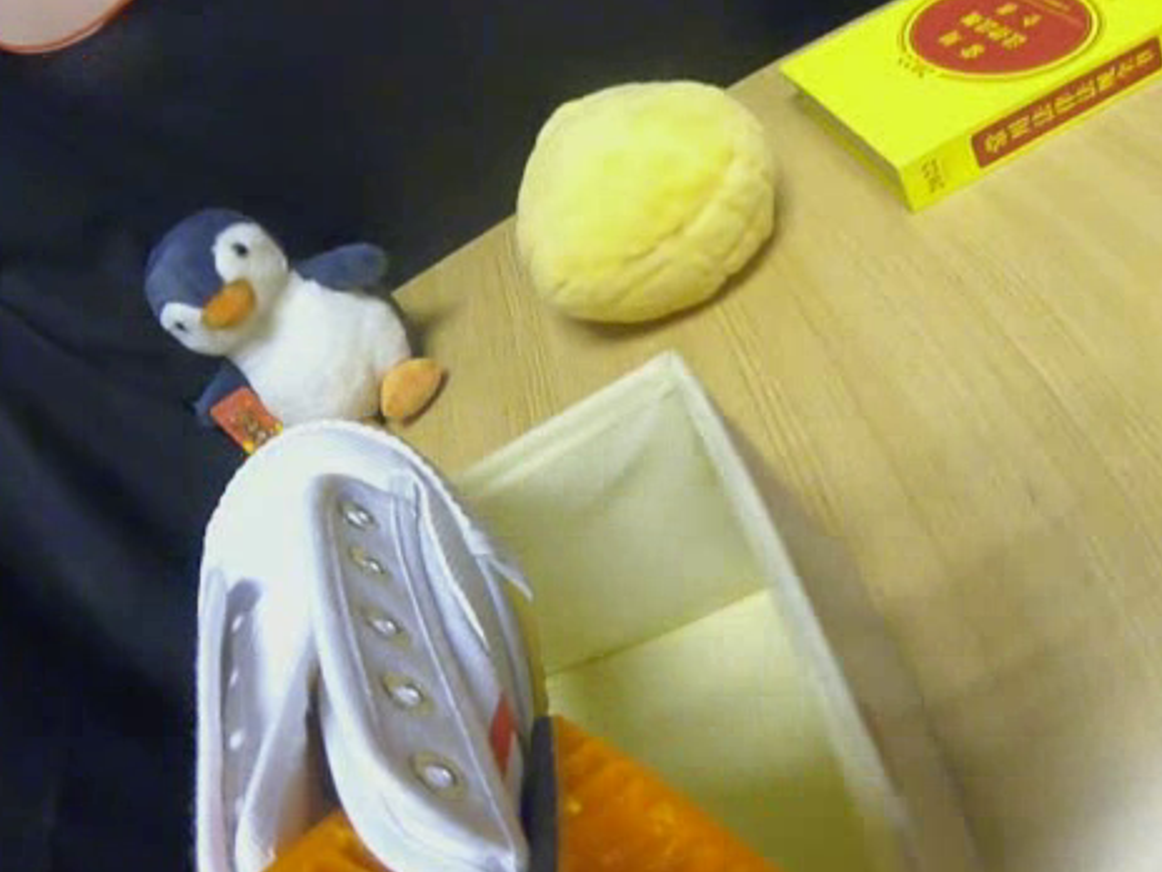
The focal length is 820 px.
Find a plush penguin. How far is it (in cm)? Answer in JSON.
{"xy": [289, 321], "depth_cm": 54.0}
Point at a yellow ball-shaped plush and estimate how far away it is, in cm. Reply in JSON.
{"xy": [644, 196], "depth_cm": 41.9}
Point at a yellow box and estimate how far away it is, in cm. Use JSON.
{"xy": [1035, 33], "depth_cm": 38.7}
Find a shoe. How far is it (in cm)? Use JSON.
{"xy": [354, 615], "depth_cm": 13.0}
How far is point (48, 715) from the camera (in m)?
0.726
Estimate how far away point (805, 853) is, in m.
0.254
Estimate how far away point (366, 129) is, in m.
0.729
